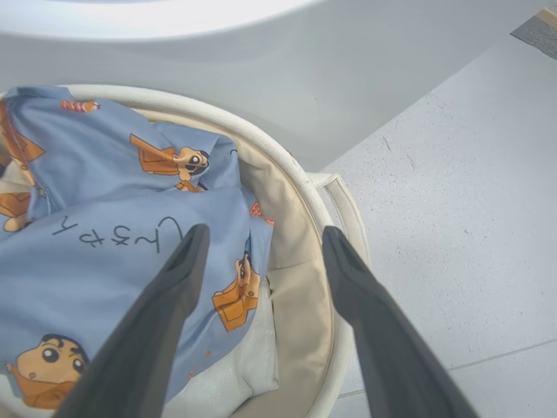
1. Who's closer to the camera, point (64,76) or the clothes at (79,231)? Tell me briefly.
It's the clothes at (79,231).
2. What is the distance between the camera and point (151,404)? Tell me briefly.
Roughly 0.063 m.
3. Of point (270,39) and point (303,292), which sits deeper in the scene? Tell me briefly.
Point (303,292) is the farther one.
4. Which one is closer up, point (116,294) or point (413,219)? Tell me briefly.
Point (116,294) is nearer the lens.
5. What's the depth of point (338,22) in this frame? Tell me briefly.
Point (338,22) sits about 0.163 m away.
6. What's the 3D distance point (338,22) to the clothes at (79,231)? Tell me briefly.
0.184 m or so.
